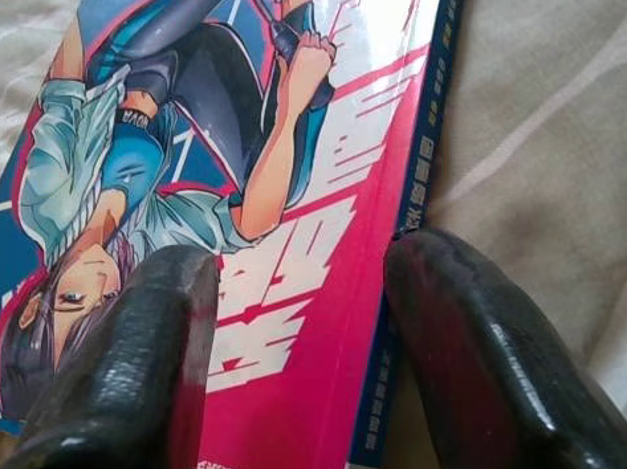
### depth check: the spot at (446, 134) vs the spot at (100, 240), which is farther
Tell me briefly.
Farther: the spot at (100, 240)

### What's the distance to the spot at (398, 98) from the camera position? Roughly is fine. Tell me briefly.
It's about 124 mm away.

### Let me check the distance from the spot at (607, 239) to the spot at (100, 240). Roughly is fine. Tell me briefly.
They're about 129 mm apart.

### how far between the spot at (403, 58) and the spot at (446, 134)
Roughly is fine. Tell me briefly.
Around 21 mm, point to point.

### What's the range from the camera to the spot at (452, 88)? Roughly is fine. Tell me briefly.
Approximately 127 mm.

